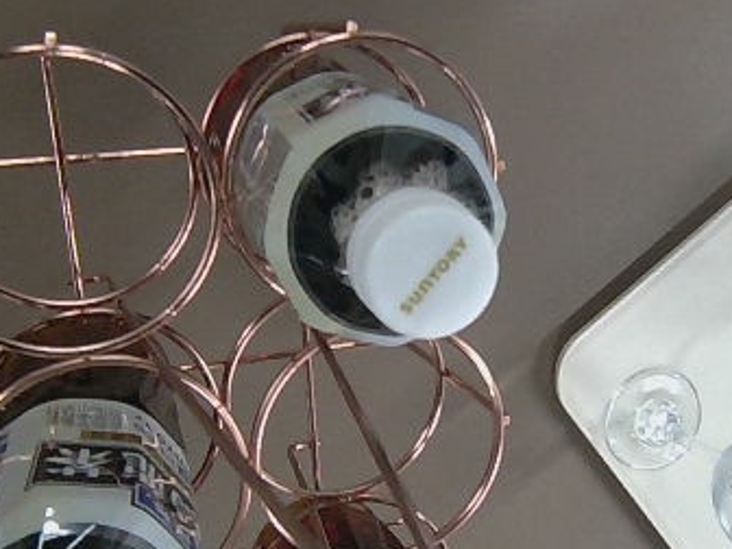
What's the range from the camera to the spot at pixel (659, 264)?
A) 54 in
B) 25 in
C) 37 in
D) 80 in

B

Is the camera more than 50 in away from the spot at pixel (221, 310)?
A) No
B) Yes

A

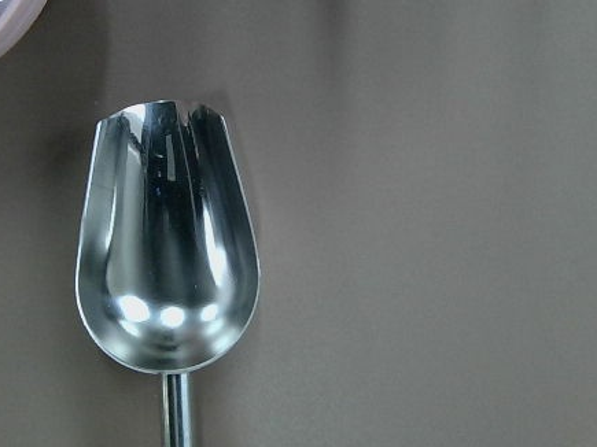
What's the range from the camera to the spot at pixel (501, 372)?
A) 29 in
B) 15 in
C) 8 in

B

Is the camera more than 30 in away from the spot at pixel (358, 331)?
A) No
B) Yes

A

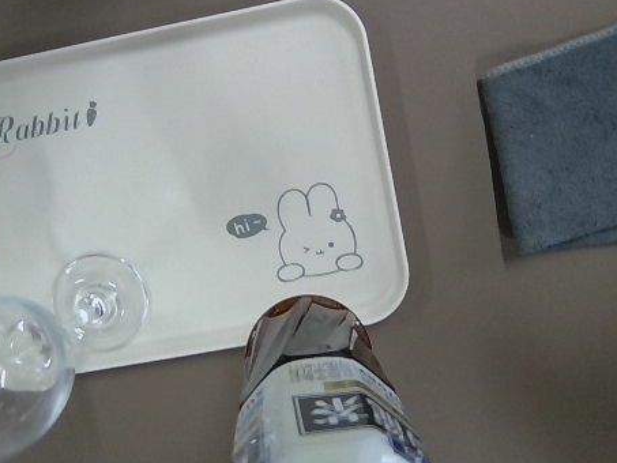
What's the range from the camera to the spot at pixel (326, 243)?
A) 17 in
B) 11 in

A

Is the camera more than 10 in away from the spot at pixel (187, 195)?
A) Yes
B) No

A

